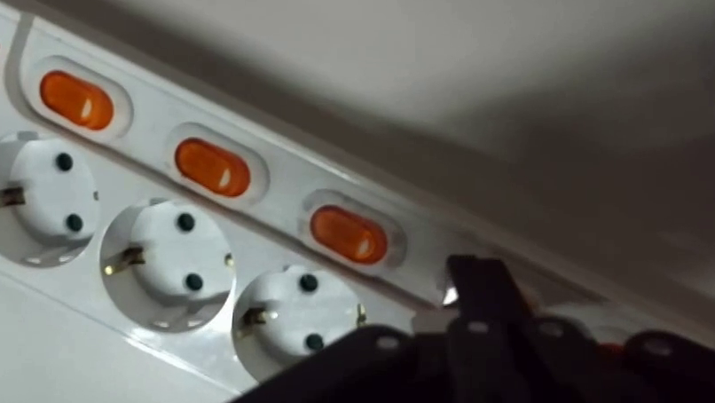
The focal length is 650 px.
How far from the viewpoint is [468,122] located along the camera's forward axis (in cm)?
20.5

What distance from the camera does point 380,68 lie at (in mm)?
206

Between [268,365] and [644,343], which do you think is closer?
[644,343]

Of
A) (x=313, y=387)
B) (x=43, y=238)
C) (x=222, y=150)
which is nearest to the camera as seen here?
(x=313, y=387)

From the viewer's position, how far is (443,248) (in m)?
0.177

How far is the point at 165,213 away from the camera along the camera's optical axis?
0.638ft

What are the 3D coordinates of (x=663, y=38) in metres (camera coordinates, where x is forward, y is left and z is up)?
(0.194, -0.091, 0.048)

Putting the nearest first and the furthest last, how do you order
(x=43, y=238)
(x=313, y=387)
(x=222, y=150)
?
(x=313, y=387)
(x=222, y=150)
(x=43, y=238)

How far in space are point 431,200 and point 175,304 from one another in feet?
0.279

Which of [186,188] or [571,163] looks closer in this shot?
[186,188]

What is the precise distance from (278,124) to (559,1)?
91 millimetres

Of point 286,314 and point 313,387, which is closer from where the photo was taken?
point 313,387

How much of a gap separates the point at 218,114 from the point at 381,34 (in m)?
0.059

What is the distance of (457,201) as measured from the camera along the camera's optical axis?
209mm

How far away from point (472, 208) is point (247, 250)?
7.4cm

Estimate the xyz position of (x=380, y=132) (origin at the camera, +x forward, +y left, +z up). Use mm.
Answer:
(209, -7, 22)

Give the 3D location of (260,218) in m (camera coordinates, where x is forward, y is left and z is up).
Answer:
(0.182, 0.027, -0.005)

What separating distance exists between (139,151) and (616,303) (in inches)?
5.41

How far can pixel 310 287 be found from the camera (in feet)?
0.654

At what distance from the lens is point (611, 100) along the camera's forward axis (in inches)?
7.83

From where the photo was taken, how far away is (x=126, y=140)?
0.599 ft

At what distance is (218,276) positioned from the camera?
19.8 cm

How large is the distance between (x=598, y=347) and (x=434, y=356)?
0.102 ft
